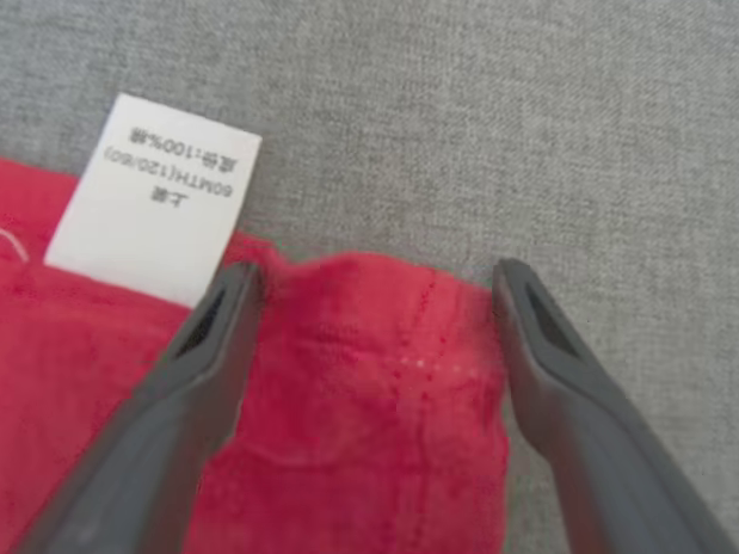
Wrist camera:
<question>Tell me the distance from the camera to the white care label at pixel <154, 198>. Give it in millimeters. Roughly is fine. Answer in JSON.</question>
<answer>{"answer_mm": 100}</answer>
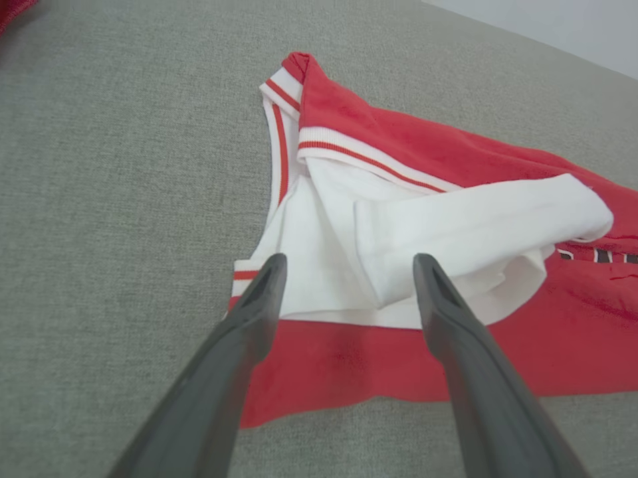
<question>Tell me the distance from the camera to the red jersey at pixel <587, 332>. Give it in millimeters. Roughly is fine. Answer in JSON.</question>
<answer>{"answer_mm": 166}</answer>
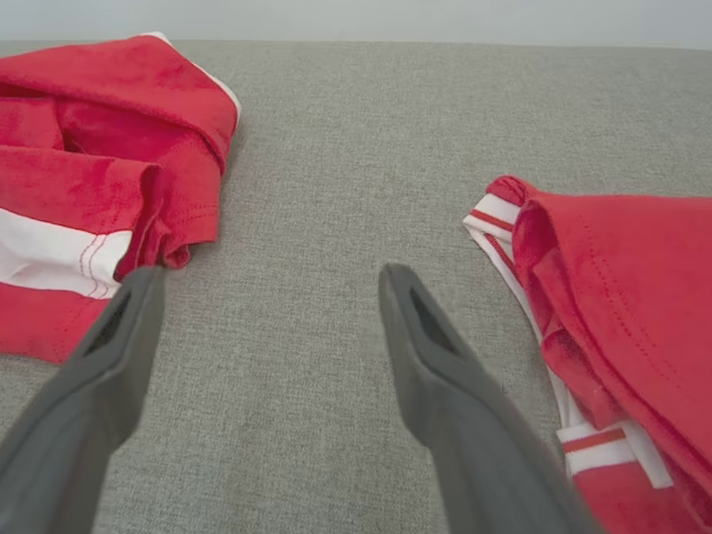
<question>Tell me the distance from the camera to the spot at pixel <11, 180>. Give it in millimeters. Roughly is fine. Answer in JSON.</question>
<answer>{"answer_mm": 217}</answer>
